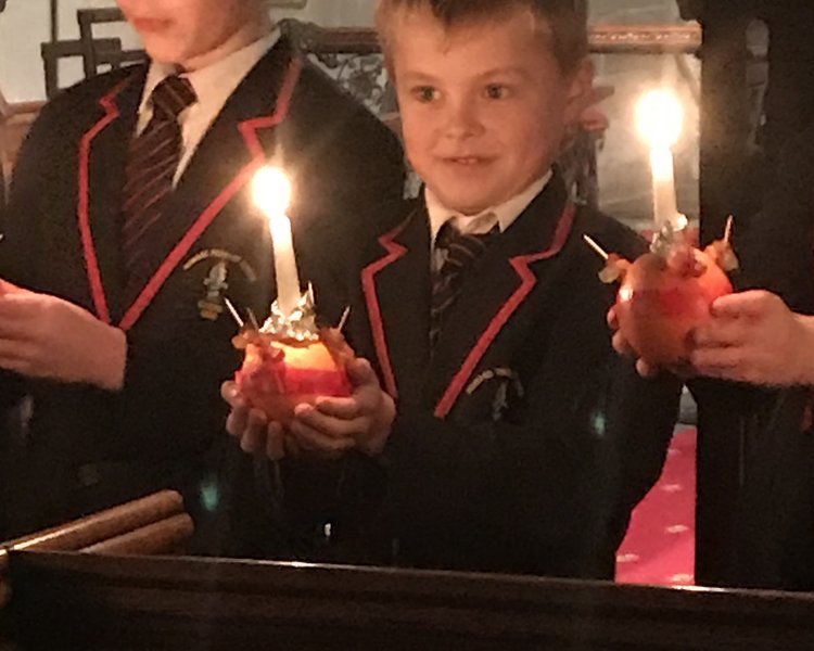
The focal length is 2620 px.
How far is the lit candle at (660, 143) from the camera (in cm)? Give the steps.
Endpoints: (657, 87), (660, 230)
Actual size ~ 10.1 cm
Size in the image = sqrt((660 - 657)**2 + (230 - 87)**2) = 143 px
Depth = focal length * actual size / size in the image = 2620 * 10.1 / 143 = 185.0 cm
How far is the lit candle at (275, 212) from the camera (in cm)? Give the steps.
Endpoints: (271, 165), (284, 316)
Actual size ~ 11.1 cm
Size in the image = sqrt((284 - 271)**2 + (316 - 165)**2) = 152 px
Depth = focal length * actual size / size in the image = 2620 * 11.1 / 152 = 191.3 cm
